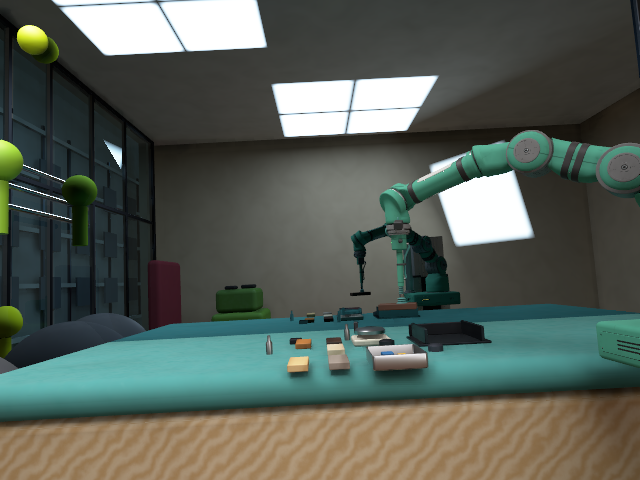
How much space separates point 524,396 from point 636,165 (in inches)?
23.06

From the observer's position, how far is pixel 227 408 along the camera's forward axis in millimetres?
1089

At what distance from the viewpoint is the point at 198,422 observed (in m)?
1.089

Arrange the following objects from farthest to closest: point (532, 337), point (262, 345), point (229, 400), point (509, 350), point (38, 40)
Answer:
point (38, 40), point (262, 345), point (532, 337), point (509, 350), point (229, 400)

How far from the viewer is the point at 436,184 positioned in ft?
4.017

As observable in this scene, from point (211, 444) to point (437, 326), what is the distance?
0.831m

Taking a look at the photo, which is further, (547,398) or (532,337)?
(532,337)

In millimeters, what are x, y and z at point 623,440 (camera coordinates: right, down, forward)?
(730, 482, 1084)

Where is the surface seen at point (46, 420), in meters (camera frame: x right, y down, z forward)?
(-0.672, 0.444, 1.108)

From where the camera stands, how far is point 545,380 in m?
1.078

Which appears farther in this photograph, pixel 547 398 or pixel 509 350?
pixel 509 350

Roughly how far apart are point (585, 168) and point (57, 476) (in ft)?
4.643

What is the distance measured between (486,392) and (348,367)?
1.116 ft

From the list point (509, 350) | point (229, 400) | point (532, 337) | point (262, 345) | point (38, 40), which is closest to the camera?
point (229, 400)

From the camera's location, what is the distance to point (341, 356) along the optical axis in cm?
115.3

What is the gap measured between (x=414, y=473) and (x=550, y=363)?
1.384 feet

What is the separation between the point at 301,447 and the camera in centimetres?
108.2

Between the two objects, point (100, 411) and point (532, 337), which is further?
point (532, 337)

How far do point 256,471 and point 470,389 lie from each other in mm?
548

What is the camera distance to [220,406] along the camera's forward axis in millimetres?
1082

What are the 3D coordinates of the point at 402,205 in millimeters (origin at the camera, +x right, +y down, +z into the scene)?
(236, -99, 1290)

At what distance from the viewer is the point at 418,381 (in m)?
1.078

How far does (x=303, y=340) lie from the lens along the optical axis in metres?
1.503
